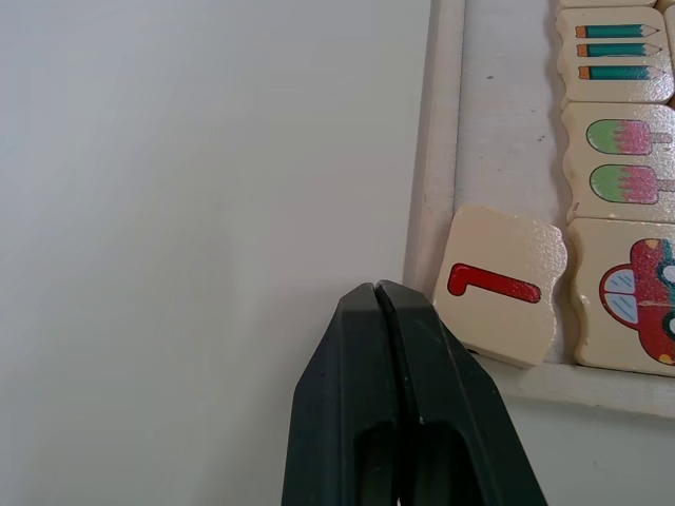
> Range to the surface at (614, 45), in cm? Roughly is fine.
12cm
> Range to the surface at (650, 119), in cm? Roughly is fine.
11cm
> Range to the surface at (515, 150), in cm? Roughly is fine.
11cm
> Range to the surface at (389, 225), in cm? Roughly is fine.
11cm
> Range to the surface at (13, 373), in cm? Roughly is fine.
11cm
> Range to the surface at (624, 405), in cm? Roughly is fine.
8cm
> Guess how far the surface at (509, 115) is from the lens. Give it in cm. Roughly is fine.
12cm
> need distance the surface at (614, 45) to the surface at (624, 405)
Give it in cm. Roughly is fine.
10cm
